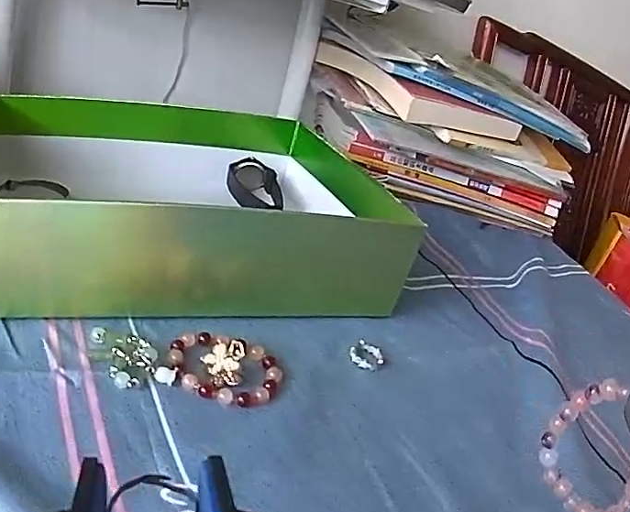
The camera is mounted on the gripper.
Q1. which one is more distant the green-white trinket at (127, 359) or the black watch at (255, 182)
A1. the black watch

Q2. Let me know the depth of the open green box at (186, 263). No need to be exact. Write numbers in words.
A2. thirty centimetres

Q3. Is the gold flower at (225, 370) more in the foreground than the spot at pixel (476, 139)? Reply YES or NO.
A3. YES

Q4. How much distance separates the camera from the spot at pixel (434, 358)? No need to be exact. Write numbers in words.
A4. thirty-seven centimetres

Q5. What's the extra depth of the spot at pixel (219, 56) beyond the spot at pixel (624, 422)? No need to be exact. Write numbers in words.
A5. twenty-nine centimetres

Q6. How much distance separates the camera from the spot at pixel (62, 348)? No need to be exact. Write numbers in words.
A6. twenty-seven centimetres

